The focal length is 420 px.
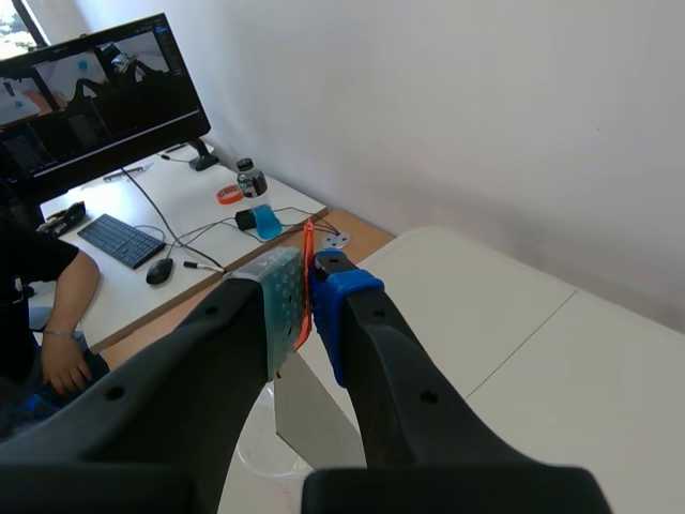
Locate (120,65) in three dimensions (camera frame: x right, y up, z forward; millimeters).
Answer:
(-670, 555, 1214)

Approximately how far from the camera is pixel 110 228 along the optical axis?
1.36m

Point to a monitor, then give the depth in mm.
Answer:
(103,103), 1233 mm

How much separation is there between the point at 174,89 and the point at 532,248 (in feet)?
3.84

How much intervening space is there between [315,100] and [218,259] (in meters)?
0.48

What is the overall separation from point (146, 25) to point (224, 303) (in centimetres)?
142.1

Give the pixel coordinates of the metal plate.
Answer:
(313, 414)

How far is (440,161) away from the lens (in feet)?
2.69

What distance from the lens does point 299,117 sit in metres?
1.13

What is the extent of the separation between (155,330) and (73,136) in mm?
697

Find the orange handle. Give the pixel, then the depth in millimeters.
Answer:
(306, 281), 129 millimeters

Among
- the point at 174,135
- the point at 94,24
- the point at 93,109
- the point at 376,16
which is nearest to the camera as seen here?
the point at 376,16

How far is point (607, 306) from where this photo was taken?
1.698 feet

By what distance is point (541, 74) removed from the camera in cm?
57.6

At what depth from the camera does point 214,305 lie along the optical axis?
92mm

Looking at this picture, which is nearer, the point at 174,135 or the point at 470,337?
the point at 470,337

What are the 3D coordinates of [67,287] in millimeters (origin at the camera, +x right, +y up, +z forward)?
(-719, -84, 1061)

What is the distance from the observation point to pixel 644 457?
0.38m

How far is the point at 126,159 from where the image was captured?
4.379 feet
